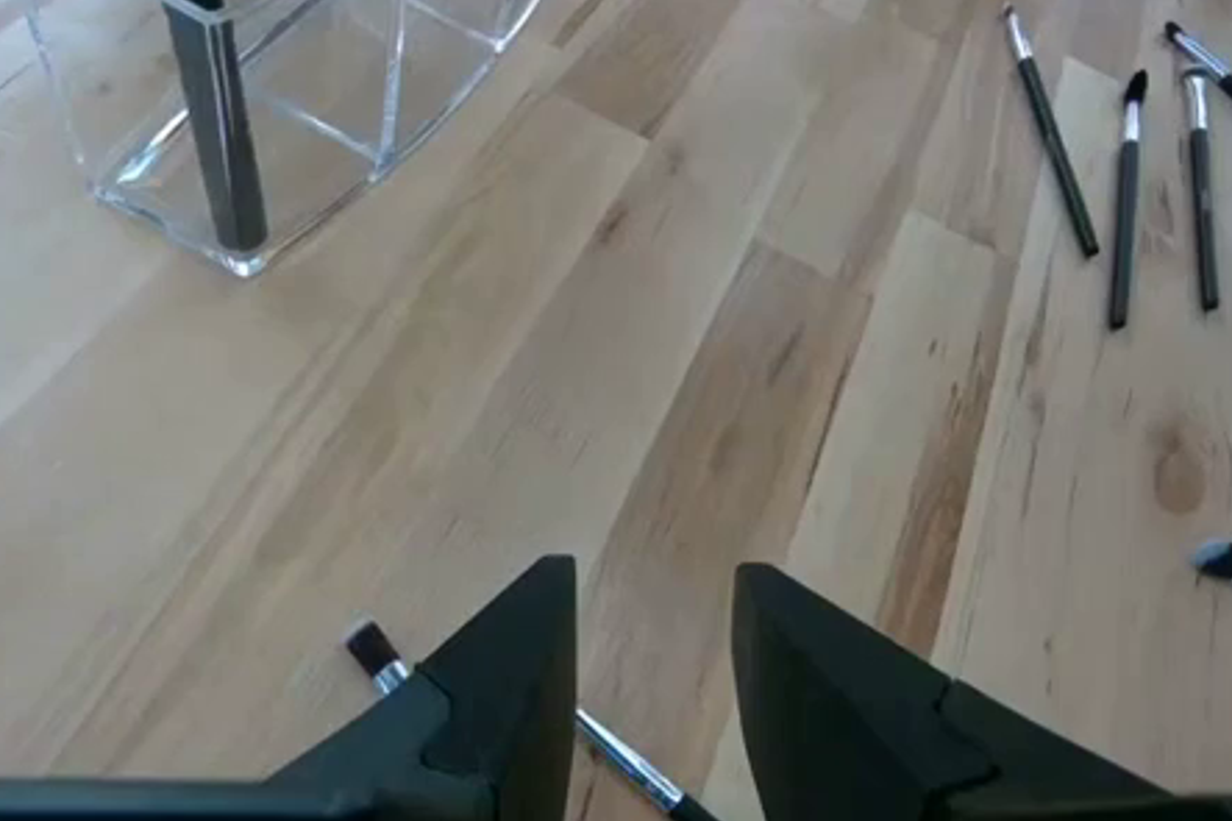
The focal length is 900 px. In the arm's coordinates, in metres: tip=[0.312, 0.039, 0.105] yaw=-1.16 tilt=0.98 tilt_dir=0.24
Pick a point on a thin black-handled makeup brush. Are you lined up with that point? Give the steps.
Thin black-handled makeup brush: pixel (1013, 23)
Going straight down, the gripper lands at: (527, 806)
Offset right in the picture ≈ 0.196 m
Offset up in the picture ≈ 0.328 m
Picture right, in the arm's axes = (cos(yaw), sin(yaw)) = (cos(-1.16), sin(-1.16)) = (0.399, -0.917)
Picture up, in the arm's axes = (-sin(yaw), cos(yaw)) = (0.917, 0.399)
Move = offset right × picture right + offset up × picture up = 0.196 × (0.399, -0.917) + 0.328 × (0.917, 0.399) = (0.379, -0.049) m
Target = tip + move = (0.312, 0.039) + (0.379, -0.049) = (0.691, -0.010) m
Distance to move = √(0.379² + (-0.049)²) = 0.382 m
Lined up (within 0.02 m)? 0.382 ≥ 0.02, so no
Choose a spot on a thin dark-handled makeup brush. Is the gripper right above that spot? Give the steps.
Thin dark-handled makeup brush: pixel (1136, 84)
Going straight down, the gripper lands at: (527, 806)
Offset right in the picture ≈ 0.248 m
Offset up in the picture ≈ 0.302 m
Picture right, in the arm's axes = (cos(yaw), sin(yaw)) = (cos(-1.16), sin(-1.16)) = (0.399, -0.917)
Picture up, in the arm's axes = (-sin(yaw), cos(yaw)) = (0.917, 0.399)
Move = offset right × picture right + offset up × picture up = 0.248 × (0.399, -0.917) + 0.302 × (0.917, 0.399) = (0.376, -0.107) m
Target = tip + move = (0.312, 0.039) + (0.376, -0.107) = (0.688, -0.068) m
Distance to move = √(0.376² + (-0.107)²) = 0.391 m
Lined up (within 0.02 m)? 0.391 ≥ 0.02, so no
